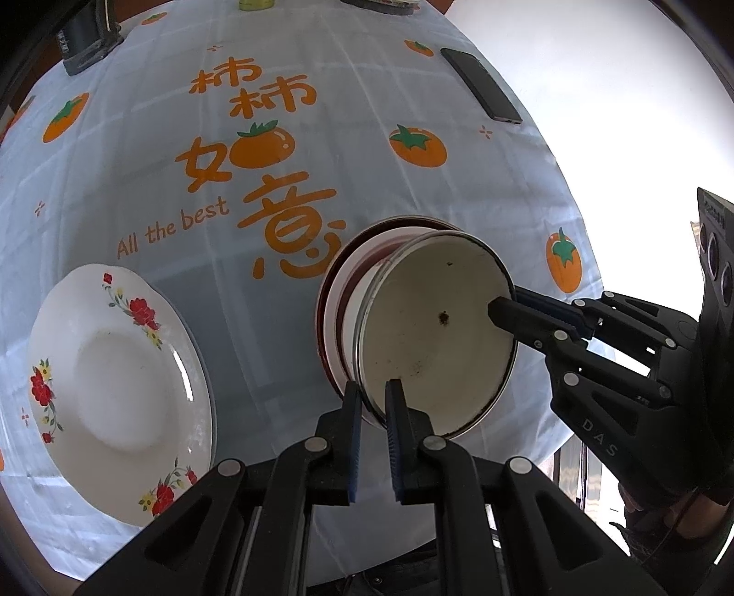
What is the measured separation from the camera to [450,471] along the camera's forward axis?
6.5 centimetres

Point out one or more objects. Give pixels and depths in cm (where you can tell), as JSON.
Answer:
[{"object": "enamel bowl", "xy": [436, 335], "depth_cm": 17.2}, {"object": "red-rimmed plate", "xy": [340, 284], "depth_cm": 14.6}, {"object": "floral plate", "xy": [115, 390]}]

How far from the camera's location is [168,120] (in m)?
0.167

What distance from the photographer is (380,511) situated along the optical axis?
0.194 m

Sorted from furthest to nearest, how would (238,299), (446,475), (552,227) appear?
(552,227), (238,299), (446,475)

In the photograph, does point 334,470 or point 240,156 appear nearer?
point 334,470

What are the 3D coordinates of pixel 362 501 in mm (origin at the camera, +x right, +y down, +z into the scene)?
(-6, 149, 191)

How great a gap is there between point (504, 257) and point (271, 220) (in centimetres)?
21.7

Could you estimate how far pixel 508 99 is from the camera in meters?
0.299

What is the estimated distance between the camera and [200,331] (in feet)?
0.559

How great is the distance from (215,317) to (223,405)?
0.062 meters

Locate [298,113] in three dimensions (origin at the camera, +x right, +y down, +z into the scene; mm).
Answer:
(-66, -186, 206)

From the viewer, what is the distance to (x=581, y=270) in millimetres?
302

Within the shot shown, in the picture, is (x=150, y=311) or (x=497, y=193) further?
(x=497, y=193)

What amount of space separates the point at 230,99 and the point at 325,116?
0.099 metres

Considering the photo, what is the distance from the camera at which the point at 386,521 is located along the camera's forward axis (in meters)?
0.195

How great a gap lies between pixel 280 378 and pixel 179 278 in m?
0.104

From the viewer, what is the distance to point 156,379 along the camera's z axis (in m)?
0.143
